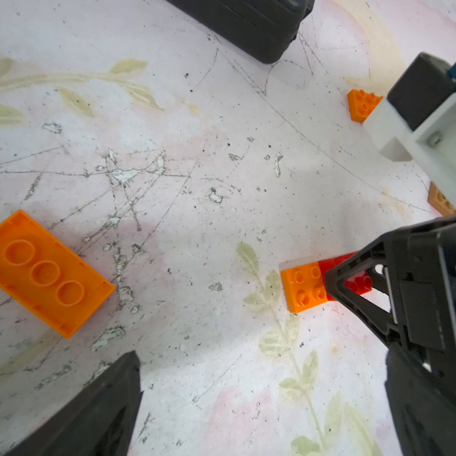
Input: How do I get my jaws over to the orange brick at column 20, row 257? Need all three directions.
a: 12.8 cm right / 1.2 cm up / 5.0 cm forward
b: 12.8 cm left / 1.2 cm up / 5.0 cm forward
Output: b: 12.8 cm left / 1.2 cm up / 5.0 cm forward
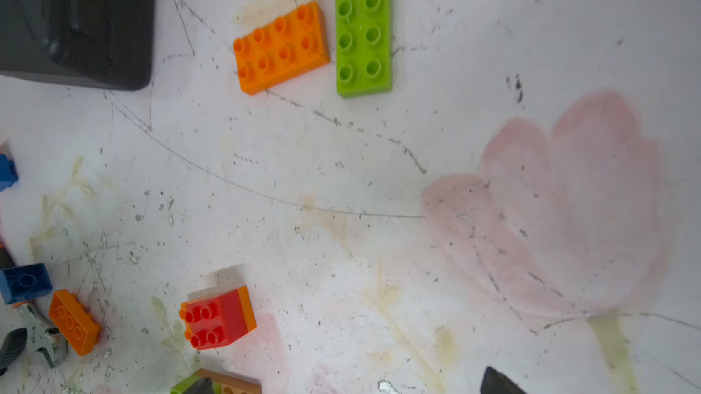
Input: How do I get my jaws over to the orange brick at column 285, row 48? Need all three directions.
a: 4.0 cm left / 10.6 cm up / 13.8 cm forward
b: 4.0 cm right / 10.6 cm up / 13.8 cm forward
c: 4.0 cm left / 10.6 cm down / 13.8 cm forward
d: 4.0 cm right / 10.6 cm down / 13.8 cm forward
Output: a: 4.0 cm left / 10.6 cm up / 13.8 cm forward
